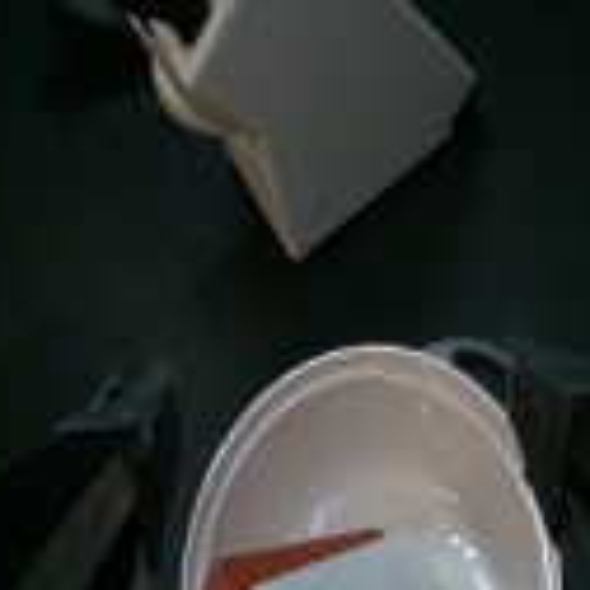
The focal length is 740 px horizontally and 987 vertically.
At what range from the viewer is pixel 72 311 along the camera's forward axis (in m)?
0.374

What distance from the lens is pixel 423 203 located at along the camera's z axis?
0.352 m

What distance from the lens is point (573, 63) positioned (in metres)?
0.372

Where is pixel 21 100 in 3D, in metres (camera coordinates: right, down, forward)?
(-0.173, -0.092, 0.467)

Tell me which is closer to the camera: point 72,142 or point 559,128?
point 559,128

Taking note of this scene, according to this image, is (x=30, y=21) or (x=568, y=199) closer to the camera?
(x=568, y=199)

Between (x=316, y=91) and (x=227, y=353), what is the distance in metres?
0.101

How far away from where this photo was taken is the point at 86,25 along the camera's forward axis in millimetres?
485

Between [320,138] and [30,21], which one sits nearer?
[320,138]

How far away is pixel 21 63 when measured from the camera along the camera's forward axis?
0.485m

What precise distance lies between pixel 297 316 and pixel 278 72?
9.3cm

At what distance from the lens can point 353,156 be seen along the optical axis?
328 millimetres

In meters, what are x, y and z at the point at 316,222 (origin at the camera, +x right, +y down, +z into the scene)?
(0.010, -0.025, 0.338)

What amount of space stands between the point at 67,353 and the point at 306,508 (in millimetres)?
158

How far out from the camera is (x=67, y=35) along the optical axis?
0.487 m

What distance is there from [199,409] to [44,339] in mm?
94

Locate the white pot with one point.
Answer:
(503,536)

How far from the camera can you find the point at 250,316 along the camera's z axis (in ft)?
1.138
